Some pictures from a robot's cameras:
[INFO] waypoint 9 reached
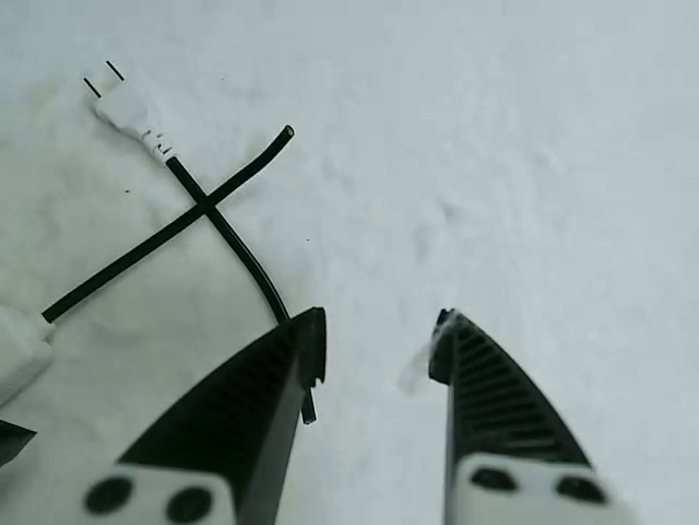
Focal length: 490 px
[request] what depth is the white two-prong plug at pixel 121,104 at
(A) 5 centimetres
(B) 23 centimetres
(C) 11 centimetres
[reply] (B)
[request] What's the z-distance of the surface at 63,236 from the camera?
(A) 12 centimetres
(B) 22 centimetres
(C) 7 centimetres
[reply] (B)
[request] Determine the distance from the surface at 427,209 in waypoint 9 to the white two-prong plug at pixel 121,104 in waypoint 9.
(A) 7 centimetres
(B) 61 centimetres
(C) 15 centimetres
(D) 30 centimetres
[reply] (C)
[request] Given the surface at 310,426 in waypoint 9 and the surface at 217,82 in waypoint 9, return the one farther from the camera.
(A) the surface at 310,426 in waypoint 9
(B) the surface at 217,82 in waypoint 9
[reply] (B)
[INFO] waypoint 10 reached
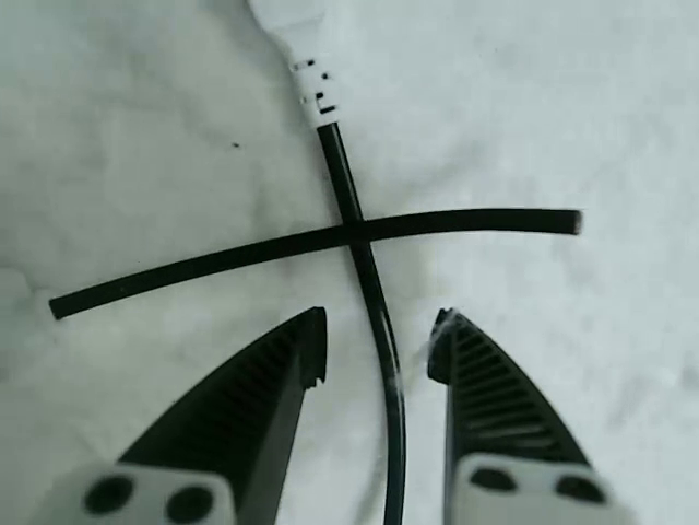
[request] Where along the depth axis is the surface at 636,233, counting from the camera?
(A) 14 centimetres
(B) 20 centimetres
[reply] (A)
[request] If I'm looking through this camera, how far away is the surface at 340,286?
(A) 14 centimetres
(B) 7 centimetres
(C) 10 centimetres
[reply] (A)
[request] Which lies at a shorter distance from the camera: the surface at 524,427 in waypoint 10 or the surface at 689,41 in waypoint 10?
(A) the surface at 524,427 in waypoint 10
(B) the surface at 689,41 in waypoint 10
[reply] (A)
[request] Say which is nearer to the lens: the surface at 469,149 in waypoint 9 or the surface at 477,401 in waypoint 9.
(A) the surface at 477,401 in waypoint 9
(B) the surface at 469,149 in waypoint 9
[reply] (A)
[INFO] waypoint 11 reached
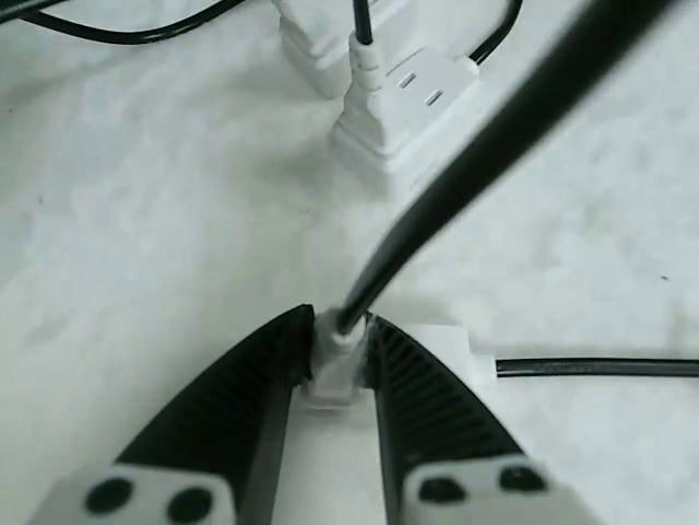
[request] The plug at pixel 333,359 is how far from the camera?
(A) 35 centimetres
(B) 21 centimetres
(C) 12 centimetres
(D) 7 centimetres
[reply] (C)
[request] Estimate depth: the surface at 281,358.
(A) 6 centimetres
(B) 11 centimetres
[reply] (B)
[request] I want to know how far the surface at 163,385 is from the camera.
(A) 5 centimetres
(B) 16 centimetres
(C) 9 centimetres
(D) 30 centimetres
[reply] (B)
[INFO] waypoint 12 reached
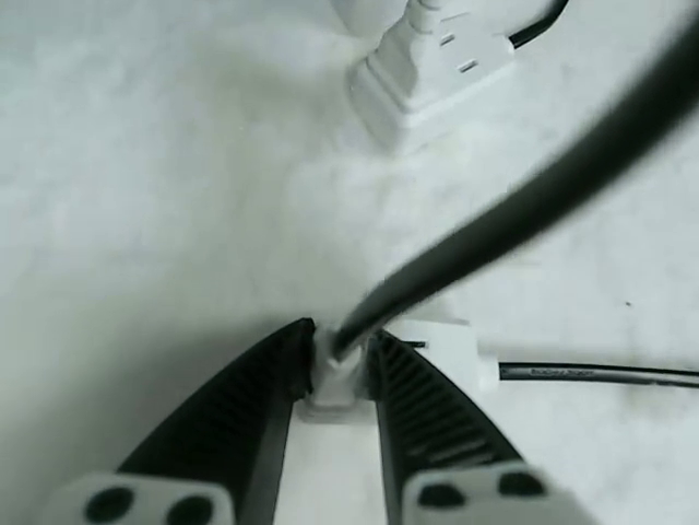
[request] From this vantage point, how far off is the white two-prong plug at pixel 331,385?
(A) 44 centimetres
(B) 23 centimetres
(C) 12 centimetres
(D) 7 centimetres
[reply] (C)
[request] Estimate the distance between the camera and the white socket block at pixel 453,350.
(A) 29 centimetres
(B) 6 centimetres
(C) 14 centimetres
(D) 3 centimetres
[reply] (C)
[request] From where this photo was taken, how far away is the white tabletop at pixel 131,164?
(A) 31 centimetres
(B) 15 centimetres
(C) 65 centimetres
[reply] (B)
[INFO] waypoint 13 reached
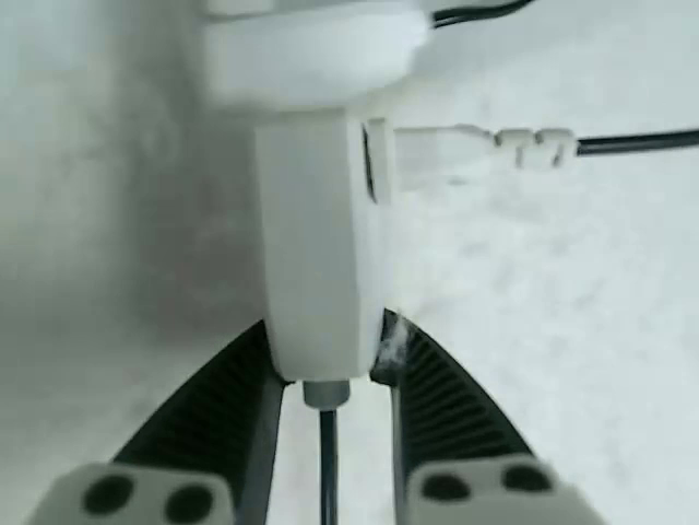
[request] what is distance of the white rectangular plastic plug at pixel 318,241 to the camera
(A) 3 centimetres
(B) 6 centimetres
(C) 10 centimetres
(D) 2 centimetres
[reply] (C)
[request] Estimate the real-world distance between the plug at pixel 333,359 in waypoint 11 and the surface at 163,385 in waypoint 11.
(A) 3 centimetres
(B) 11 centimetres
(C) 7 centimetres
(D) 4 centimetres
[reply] (C)
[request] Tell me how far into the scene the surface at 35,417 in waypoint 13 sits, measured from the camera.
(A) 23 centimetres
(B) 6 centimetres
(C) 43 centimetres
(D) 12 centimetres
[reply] (D)
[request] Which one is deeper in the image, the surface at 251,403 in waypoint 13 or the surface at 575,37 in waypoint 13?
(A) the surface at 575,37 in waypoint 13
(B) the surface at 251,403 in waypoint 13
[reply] (A)
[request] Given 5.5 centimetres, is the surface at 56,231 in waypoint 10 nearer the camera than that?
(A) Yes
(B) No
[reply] (B)
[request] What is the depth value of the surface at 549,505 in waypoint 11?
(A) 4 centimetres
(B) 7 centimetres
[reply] (B)
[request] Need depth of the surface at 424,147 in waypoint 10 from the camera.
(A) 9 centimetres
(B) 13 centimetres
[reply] (B)
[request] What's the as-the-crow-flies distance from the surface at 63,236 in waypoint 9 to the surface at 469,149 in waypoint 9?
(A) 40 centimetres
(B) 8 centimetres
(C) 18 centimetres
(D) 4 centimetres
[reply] (C)
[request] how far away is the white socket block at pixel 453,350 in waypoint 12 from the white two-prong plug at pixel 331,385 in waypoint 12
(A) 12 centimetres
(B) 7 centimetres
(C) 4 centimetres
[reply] (C)
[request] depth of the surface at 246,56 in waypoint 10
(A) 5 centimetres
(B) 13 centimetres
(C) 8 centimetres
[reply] (B)
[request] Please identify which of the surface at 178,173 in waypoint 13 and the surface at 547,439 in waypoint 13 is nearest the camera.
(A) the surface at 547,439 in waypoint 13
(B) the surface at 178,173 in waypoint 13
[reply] (B)
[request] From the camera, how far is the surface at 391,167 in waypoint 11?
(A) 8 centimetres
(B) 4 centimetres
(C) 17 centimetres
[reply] (C)
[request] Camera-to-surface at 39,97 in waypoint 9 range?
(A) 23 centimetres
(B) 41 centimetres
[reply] (A)
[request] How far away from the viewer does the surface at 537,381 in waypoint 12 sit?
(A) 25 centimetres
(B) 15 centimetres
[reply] (B)
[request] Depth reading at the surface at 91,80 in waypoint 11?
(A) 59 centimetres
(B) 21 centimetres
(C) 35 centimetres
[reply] (B)
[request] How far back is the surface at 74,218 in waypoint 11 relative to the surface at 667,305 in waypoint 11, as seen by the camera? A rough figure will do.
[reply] 4 centimetres.
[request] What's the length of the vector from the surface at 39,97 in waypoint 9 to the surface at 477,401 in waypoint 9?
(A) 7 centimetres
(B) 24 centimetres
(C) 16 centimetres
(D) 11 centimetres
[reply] (B)
